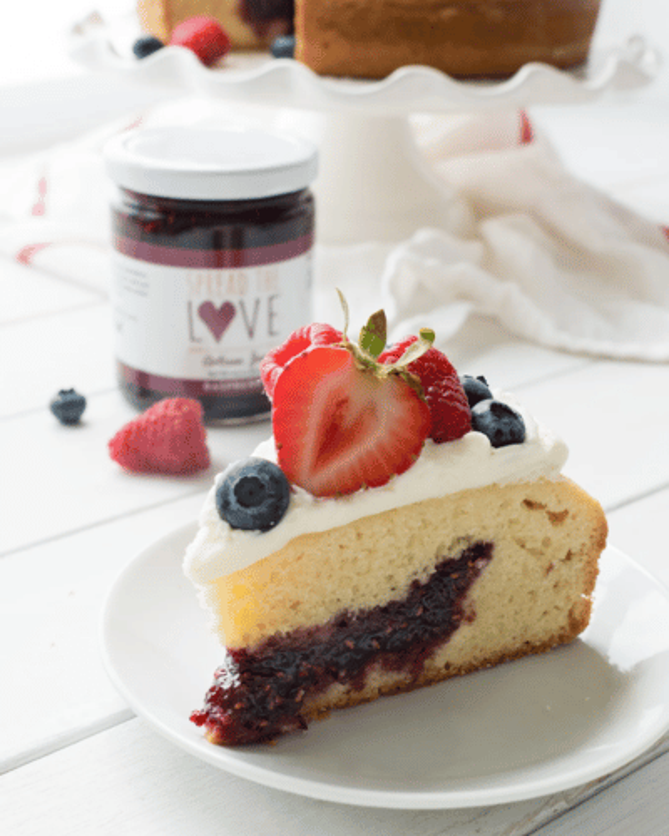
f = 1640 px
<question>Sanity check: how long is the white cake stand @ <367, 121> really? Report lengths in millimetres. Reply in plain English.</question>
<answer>I'd say 234 millimetres.</answer>
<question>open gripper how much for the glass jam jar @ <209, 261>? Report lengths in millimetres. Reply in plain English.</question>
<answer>Just about 67 millimetres.</answer>
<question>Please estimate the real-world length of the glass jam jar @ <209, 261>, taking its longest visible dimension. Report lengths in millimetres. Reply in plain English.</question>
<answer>Estimated 98 millimetres.</answer>
